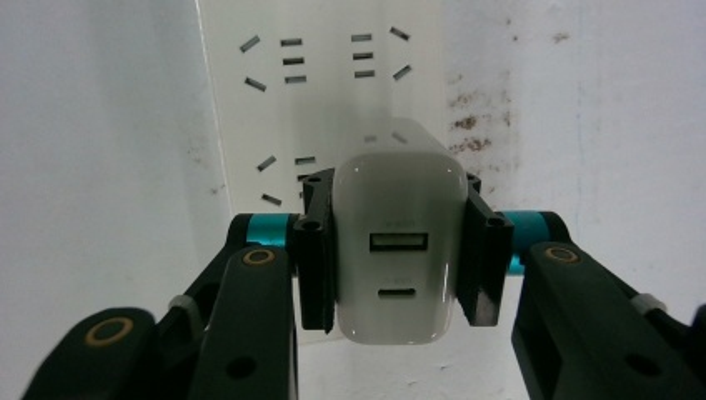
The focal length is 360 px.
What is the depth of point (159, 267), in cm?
16.3
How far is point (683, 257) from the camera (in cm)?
20.2
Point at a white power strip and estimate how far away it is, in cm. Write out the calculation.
Pixel: (327, 65)
Edge pixels: (217, 108), (444, 96)
Apparent size = sqrt((444 - 217)^2 + (108 - 96)^2) = 227 px
Actual size: about 8.4 cm
Depth = focal length * actual size / apparent size = 360 * 8.4 / 227 = 13.3 cm
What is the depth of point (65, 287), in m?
0.159
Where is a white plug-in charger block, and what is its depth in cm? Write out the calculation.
Pixel: (400, 182)
Edge pixels: (337, 232), (460, 232)
Apparent size = 460 - 337 = 123 px
Actual size: about 3.1 cm
Depth = focal length * actual size / apparent size = 360 * 3.1 / 123 = 9.1 cm
